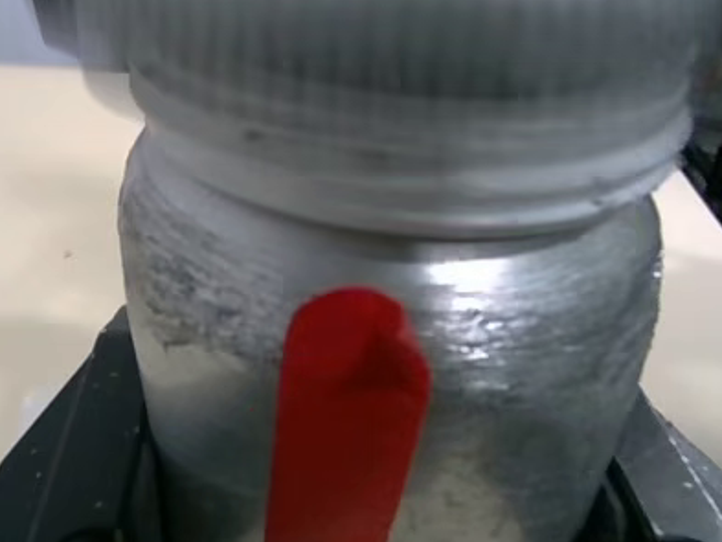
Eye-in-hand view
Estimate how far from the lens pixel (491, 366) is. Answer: Roughly 2.2 inches.
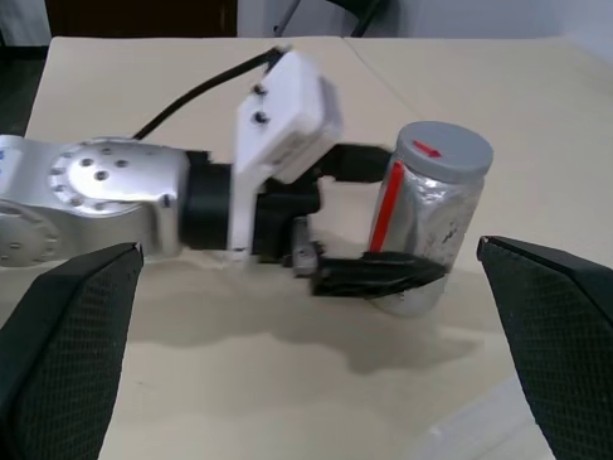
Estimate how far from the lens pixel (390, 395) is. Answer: Roughly 10.9 inches.
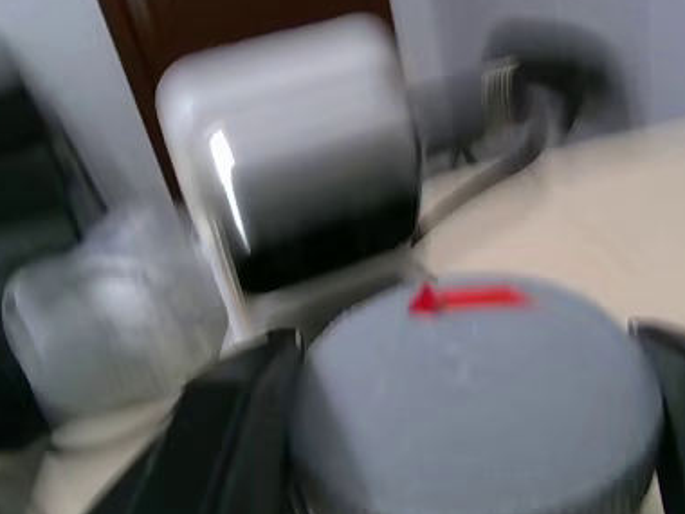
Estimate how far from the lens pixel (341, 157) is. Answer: Roughly 4.9 inches.
